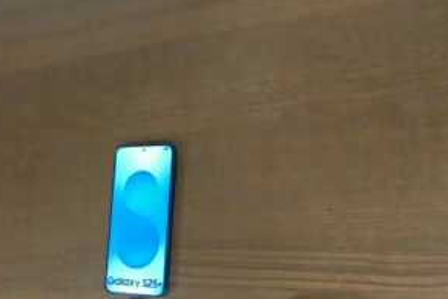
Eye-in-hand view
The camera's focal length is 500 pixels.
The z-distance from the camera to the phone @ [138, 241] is 51.9 cm.
